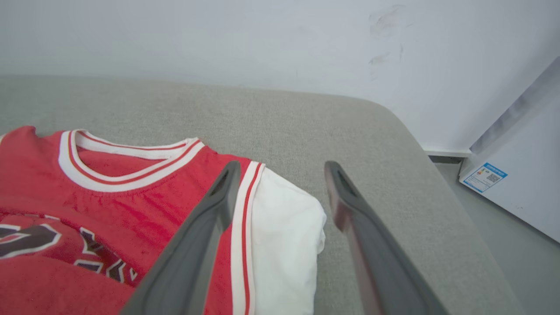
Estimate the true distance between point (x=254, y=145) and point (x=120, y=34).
463 millimeters
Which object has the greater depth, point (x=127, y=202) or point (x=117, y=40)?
point (x=117, y=40)
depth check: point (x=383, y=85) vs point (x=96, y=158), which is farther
point (x=383, y=85)
